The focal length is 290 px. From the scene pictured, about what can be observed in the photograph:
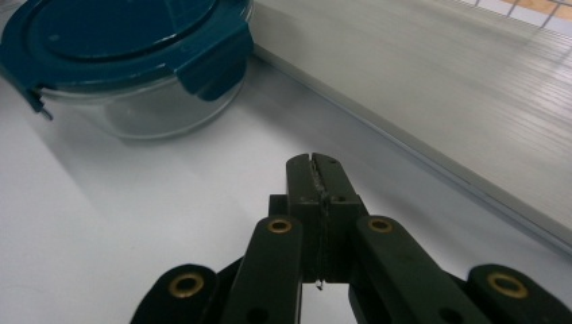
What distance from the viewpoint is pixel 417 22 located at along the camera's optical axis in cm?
23.4

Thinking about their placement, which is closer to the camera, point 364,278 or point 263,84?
point 364,278

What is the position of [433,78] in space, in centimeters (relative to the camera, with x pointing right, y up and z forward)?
(10.0, 5.6, 19.7)

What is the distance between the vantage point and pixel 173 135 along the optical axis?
0.205 metres

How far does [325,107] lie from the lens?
210 millimetres

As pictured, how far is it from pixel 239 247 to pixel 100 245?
0.260ft

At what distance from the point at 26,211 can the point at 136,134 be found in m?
0.078

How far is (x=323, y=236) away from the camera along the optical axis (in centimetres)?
7.9

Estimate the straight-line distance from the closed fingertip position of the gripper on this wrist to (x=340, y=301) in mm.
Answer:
69

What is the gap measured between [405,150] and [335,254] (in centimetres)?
12.7

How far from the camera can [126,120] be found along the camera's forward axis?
20.7 cm

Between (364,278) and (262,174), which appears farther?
(262,174)

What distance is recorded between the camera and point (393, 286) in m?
0.053

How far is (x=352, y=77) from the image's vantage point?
0.667 feet

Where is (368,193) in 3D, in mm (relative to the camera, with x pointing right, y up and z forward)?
(49, -19, 171)

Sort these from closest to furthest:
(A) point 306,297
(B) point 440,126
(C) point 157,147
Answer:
(A) point 306,297, (B) point 440,126, (C) point 157,147

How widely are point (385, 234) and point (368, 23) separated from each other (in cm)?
21.8

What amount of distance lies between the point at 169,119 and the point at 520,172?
217mm

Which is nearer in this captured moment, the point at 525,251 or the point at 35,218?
the point at 525,251

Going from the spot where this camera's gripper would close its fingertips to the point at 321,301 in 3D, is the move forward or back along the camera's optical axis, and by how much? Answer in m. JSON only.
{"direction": "forward", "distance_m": 0.029}

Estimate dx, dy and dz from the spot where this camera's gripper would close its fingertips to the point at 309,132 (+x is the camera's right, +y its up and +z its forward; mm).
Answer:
(7, 26, 86)

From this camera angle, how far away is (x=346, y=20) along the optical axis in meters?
0.241

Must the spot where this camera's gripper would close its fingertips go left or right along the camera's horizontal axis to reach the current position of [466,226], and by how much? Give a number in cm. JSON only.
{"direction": "right", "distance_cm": 8.8}

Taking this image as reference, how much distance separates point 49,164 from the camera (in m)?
0.197

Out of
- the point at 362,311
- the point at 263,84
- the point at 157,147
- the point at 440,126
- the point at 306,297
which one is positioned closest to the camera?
the point at 362,311

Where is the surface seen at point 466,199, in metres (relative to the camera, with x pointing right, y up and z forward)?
(0.102, -0.021, 0.164)

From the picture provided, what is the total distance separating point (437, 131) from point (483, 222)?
0.055 metres
